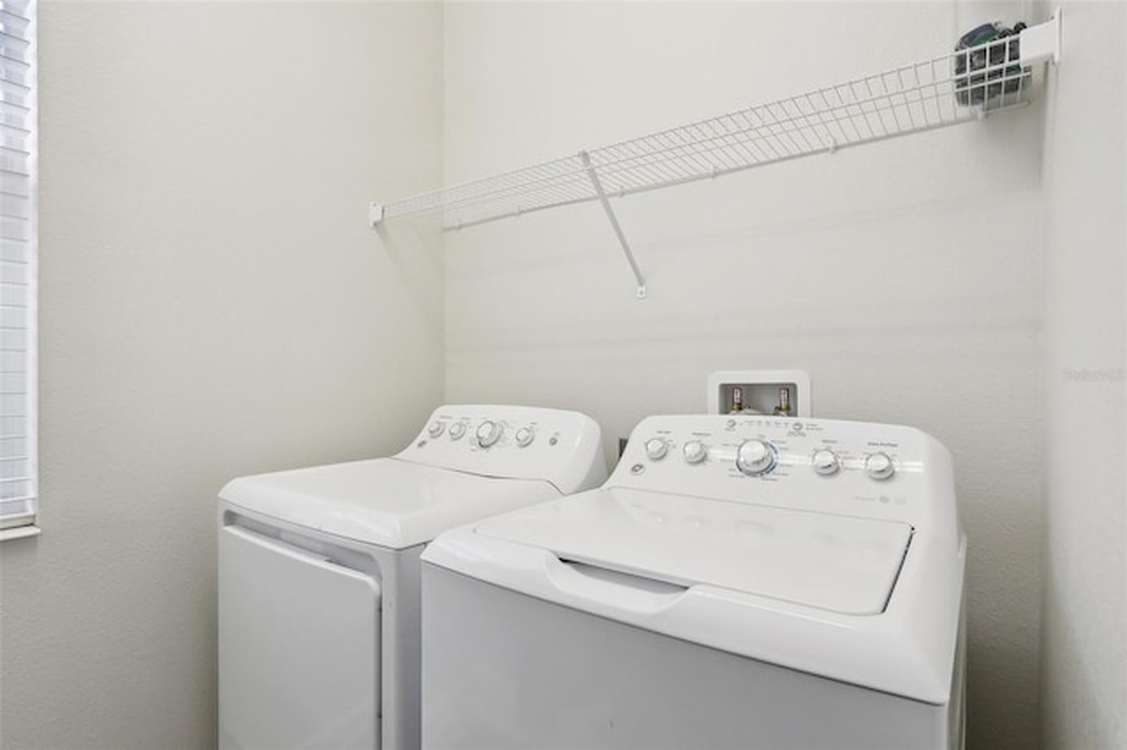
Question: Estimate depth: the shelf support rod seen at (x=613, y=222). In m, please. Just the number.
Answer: 1.50

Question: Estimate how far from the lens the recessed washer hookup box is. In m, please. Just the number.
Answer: 1.44

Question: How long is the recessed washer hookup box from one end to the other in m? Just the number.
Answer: 0.21

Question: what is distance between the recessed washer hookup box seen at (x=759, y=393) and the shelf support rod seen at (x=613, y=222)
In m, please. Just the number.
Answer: 0.49

